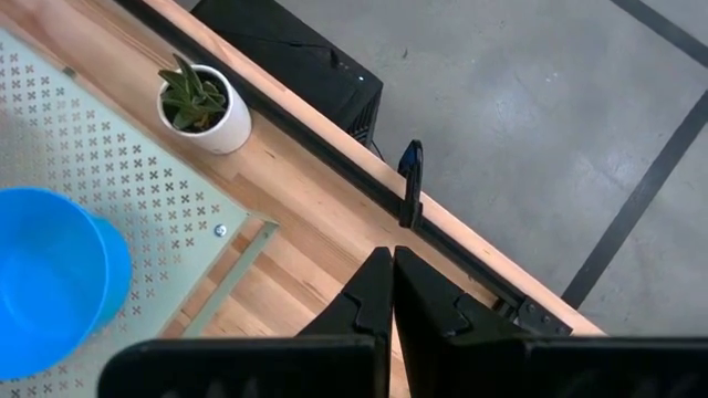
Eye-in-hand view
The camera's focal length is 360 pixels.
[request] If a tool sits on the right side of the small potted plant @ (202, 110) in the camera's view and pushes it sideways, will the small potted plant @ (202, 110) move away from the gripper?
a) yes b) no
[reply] a
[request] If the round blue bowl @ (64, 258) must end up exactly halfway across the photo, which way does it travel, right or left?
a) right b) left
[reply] a
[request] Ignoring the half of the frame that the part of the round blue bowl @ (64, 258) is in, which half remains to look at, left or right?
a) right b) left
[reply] a
